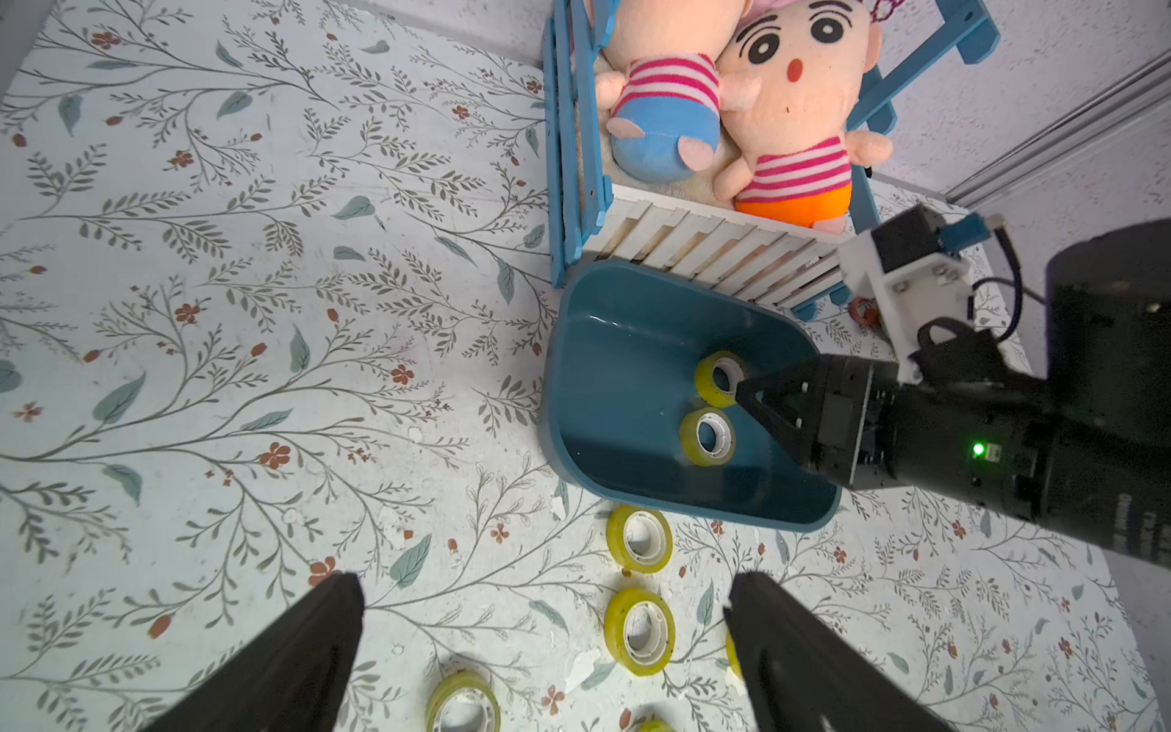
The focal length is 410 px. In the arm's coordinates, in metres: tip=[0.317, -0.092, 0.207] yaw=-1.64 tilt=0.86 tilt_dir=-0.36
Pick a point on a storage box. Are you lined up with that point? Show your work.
Storage box: pixel (621, 380)
Spot straight below the gripper: (460, 546)
Offset right in the image: about 0.129 m
Offset up in the image: about 0.123 m
Image right, in the arm's axes = (cos(yaw), sin(yaw)) = (cos(-1.64), sin(-1.64)) = (-0.069, -0.998)
Image up, in the arm's axes = (-sin(yaw), cos(yaw)) = (0.998, -0.069)
Move = offset right * image right + offset up * image up = 0.129 * (-0.069, -0.998) + 0.123 * (0.998, -0.069) = (0.114, -0.137) m
Goal = tip + move = (0.317, -0.092) + (0.114, -0.137) = (0.431, -0.229) m
Length of the move = sqrt(0.114^2 + (-0.137)^2) = 0.178 m
Lined up (within 0.02 m)? 0.178 >= 0.02, so no
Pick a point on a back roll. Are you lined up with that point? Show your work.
Back roll: pixel (718, 379)
Spot straight below the gripper: (460, 546)
Offset right in the image: about 0.228 m
Offset up in the image: about 0.132 m
Image right, in the arm's axes = (cos(yaw), sin(yaw)) = (cos(-1.64), sin(-1.64)) = (-0.069, -0.998)
Image up, in the arm's axes = (-sin(yaw), cos(yaw)) = (0.998, -0.069)
Move = offset right * image right + offset up * image up = 0.228 * (-0.069, -0.998) + 0.132 * (0.998, -0.069) = (0.116, -0.237) m
Goal = tip + move = (0.317, -0.092) + (0.116, -0.237) = (0.433, -0.329) m
Length of the move = sqrt(0.116^2 + (-0.237)^2) = 0.264 m
Lined up (within 0.02 m)? 0.264 >= 0.02, so no
